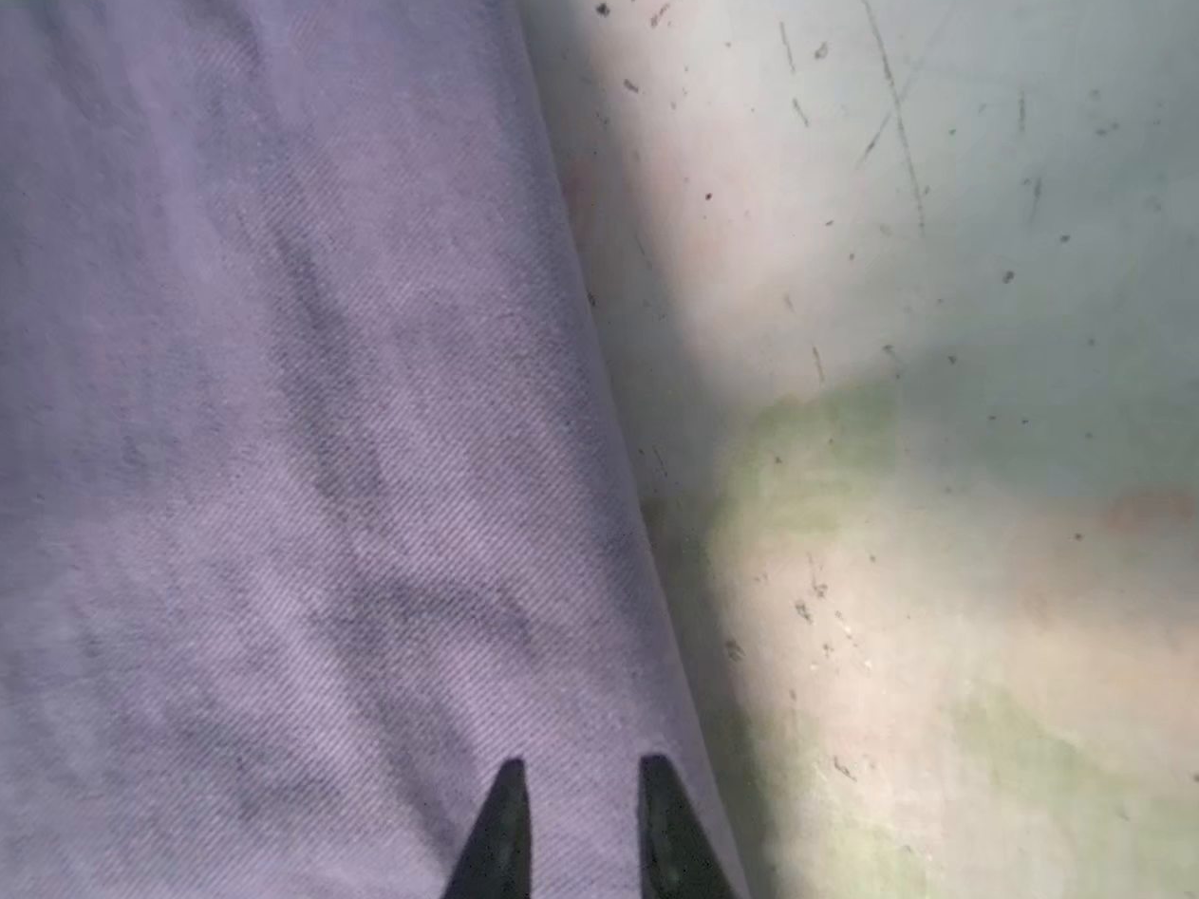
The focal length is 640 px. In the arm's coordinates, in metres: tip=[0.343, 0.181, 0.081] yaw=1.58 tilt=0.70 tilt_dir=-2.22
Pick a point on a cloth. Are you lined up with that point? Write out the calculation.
Cloth: pixel (146, 522)
Going straight down, the gripper lands at: (645, 712)
Error right in the image ≈ -0.093 m
Error up in the image ≈ 0.027 m
Image right, in the arm's axes = (cos(yaw), sin(yaw)) = (cos(1.58), sin(1.58)) = (-0.009, 1.000)
Image up, in the arm's axes = (-sin(yaw), cos(yaw)) = (-1.000, -0.009)
Move = error right * image right + error up * image up = -0.093 * (-0.009, 1.000) + 0.027 * (-1.000, -0.009) = (-0.026, -0.093) m
Target = tip + move = (0.343, 0.181) + (-0.026, -0.093) = (0.317, 0.088) m
Distance to move = sqrt((-0.026)^2 + (-0.093)^2) = 0.097 m
Lined up (within 0.02 m)? 0.097 >= 0.02, so no
